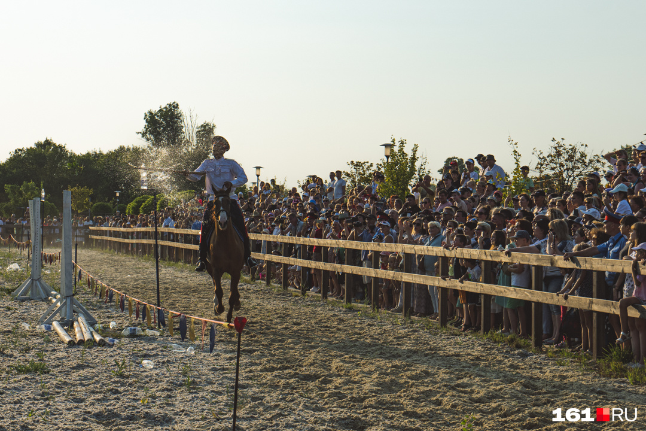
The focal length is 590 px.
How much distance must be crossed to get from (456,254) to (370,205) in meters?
6.46

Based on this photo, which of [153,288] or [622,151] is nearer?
[622,151]

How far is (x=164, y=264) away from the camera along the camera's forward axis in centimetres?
2306

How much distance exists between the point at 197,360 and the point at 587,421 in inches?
184

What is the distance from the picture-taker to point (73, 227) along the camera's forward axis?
41875 mm

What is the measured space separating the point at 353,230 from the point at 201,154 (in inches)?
2296

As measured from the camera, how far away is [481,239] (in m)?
9.83

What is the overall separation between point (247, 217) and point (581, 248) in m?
13.9

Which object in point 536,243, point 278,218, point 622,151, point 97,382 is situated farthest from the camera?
point 278,218

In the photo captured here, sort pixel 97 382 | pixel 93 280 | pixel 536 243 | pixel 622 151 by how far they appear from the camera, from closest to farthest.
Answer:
pixel 97 382 < pixel 536 243 < pixel 622 151 < pixel 93 280

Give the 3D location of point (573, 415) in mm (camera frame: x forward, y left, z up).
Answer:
(5602, -2363, -1884)

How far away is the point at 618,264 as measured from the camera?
694 centimetres

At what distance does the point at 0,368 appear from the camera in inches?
284

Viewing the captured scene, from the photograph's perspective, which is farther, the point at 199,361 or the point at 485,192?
the point at 485,192

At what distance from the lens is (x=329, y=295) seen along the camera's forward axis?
14062 millimetres

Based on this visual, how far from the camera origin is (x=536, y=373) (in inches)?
280

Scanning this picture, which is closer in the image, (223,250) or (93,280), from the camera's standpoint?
(223,250)

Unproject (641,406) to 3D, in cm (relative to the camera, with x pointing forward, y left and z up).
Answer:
(576, -309, -185)

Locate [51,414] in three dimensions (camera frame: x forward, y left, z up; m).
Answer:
(5.62, 2.56, -1.88)

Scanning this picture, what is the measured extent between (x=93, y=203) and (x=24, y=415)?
72.7 metres

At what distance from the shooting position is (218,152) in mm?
11250

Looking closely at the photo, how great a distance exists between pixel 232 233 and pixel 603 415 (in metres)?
6.52

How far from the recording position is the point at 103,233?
3631cm
